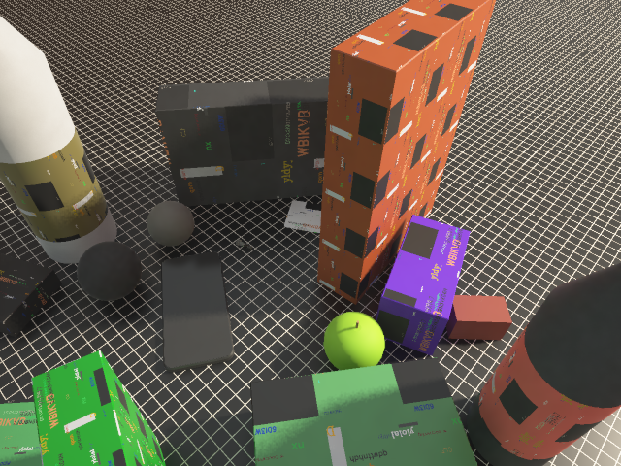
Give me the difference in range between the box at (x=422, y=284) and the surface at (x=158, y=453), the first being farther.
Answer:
7.1 centimetres
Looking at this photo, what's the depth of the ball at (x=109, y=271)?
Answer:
47.4 centimetres
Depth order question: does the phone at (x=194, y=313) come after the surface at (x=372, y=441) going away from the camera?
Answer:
Yes
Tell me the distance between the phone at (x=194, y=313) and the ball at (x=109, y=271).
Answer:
10.0 centimetres
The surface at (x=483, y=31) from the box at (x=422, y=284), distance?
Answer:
25.6 centimetres
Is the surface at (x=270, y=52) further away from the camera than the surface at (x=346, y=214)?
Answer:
Yes
